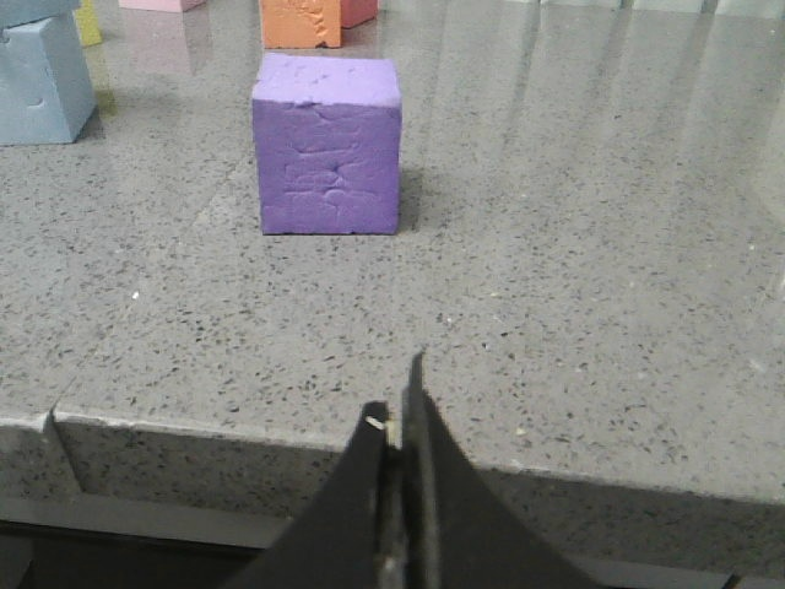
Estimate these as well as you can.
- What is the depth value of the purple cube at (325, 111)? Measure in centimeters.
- 23.3 centimeters
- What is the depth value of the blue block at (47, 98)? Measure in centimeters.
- 31.5 centimeters
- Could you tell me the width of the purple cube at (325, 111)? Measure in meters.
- 0.057 meters
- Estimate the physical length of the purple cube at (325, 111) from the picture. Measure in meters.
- 0.080 meters
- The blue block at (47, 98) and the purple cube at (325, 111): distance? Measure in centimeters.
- 17.5 centimeters
